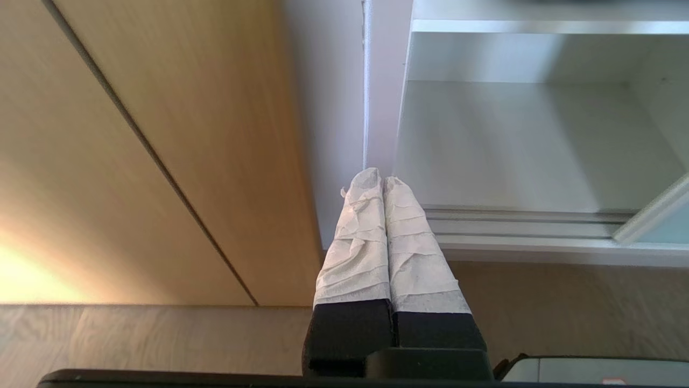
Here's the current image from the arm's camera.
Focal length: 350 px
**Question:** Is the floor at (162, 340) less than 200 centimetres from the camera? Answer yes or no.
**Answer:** yes

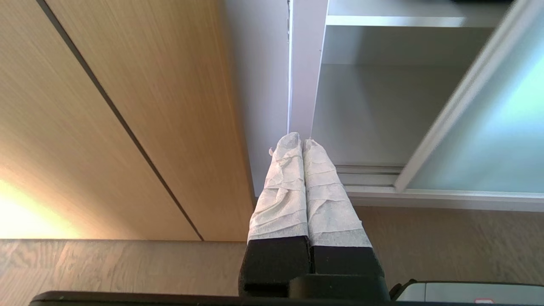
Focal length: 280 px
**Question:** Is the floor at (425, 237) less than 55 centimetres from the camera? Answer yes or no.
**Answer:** no

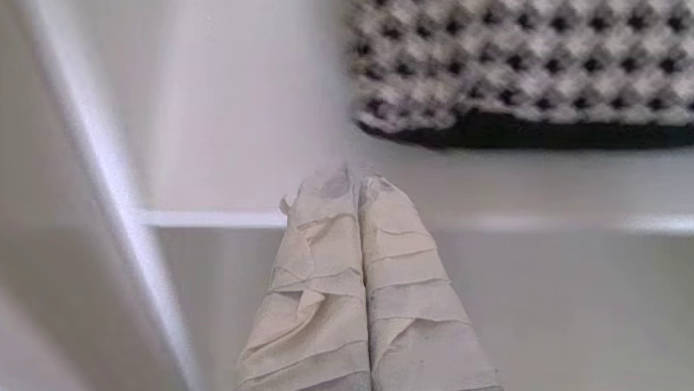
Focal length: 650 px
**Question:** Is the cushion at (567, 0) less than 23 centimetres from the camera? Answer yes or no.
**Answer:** no

